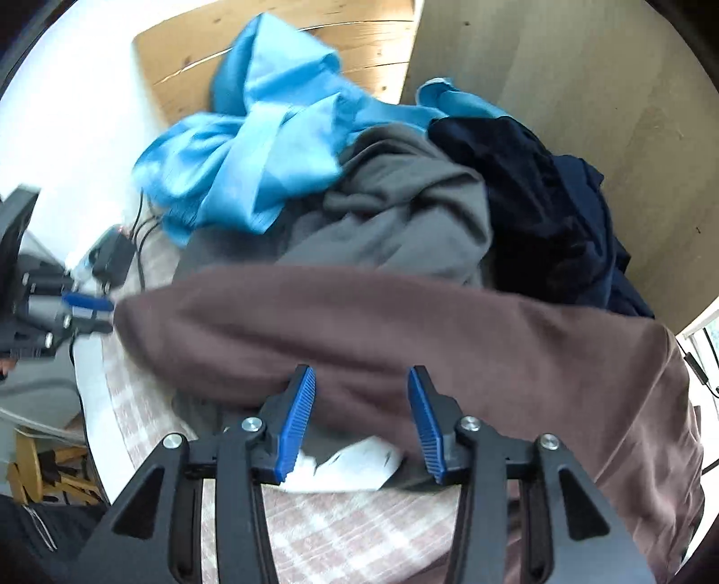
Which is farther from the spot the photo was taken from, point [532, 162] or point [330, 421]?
point [532, 162]
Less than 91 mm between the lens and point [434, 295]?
no
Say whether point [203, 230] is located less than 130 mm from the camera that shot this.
no
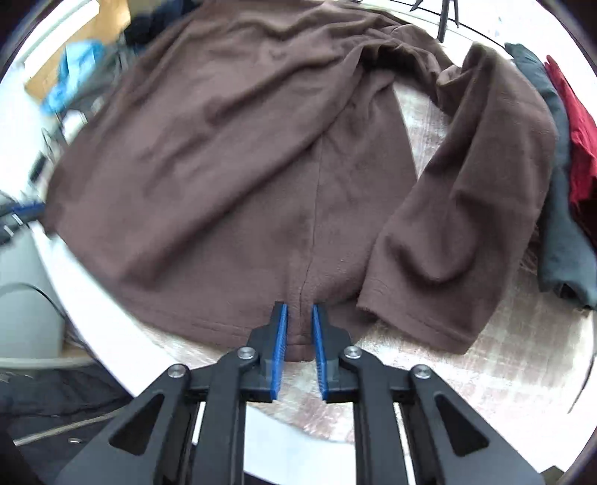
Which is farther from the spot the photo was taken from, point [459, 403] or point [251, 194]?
point [251, 194]
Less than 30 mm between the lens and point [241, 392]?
no
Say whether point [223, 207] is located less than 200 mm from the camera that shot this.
yes
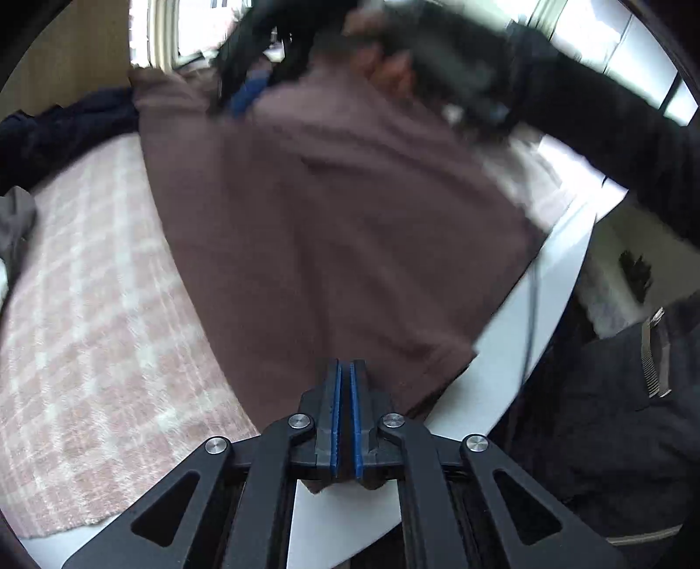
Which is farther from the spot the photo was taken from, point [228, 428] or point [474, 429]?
point [474, 429]
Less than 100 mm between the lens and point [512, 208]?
no
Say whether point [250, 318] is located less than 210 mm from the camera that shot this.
yes
